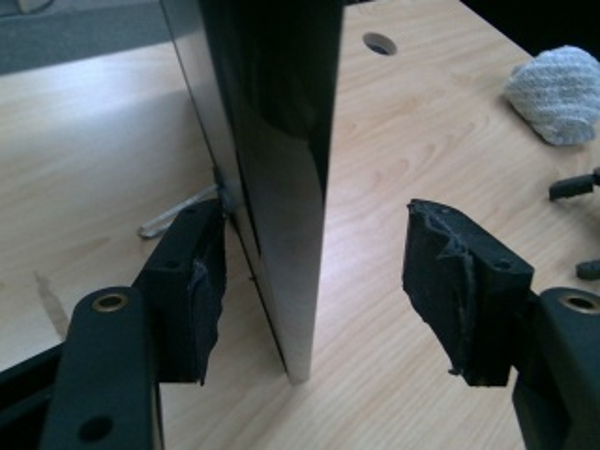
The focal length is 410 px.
Let me know whether the spot at pixel (x=195, y=315) is farther from the camera than 0.03 metres. (yes/no)
Yes.

Ranking the spot at pixel (x=494, y=53) and the spot at pixel (x=120, y=90) by distance from the camera, which comes out farther?
The spot at pixel (x=494, y=53).

The spot at pixel (x=494, y=53) and the spot at pixel (x=17, y=300): distance?
0.67 metres.

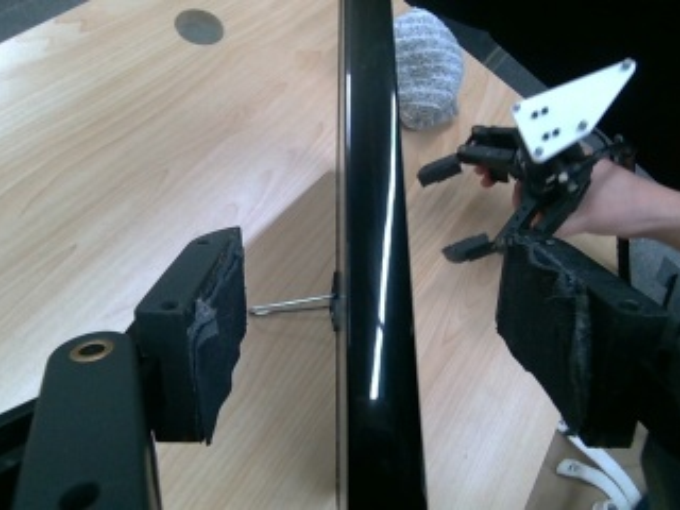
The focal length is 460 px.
Let me know whether the spot at pixel (x=651, y=264) is farther from the camera than 0.9 metres. (yes/no)
Yes.

Ranking the spot at pixel (x=245, y=132) and the spot at pixel (x=66, y=154) by distance from the camera, which comes out farther?
The spot at pixel (x=245, y=132).

The thin metal rod at pixel (x=292, y=307) and the spot at pixel (x=66, y=154): distance?
0.23 metres.

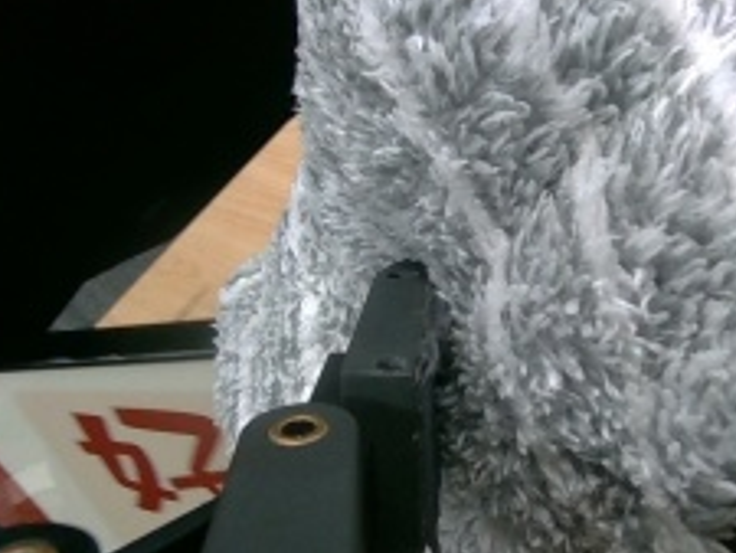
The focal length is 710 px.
Let me know whether the cloth at pixel (x=613, y=243) is farther from the camera than 0.03 metres. (yes/no)
Yes.

Ranking the spot at pixel (x=122, y=391) and the spot at pixel (x=495, y=194) by distance from the camera, which comes out farther?
The spot at pixel (x=122, y=391).

The spot at pixel (x=551, y=463) and the spot at pixel (x=583, y=145): distance?
0.03 metres.

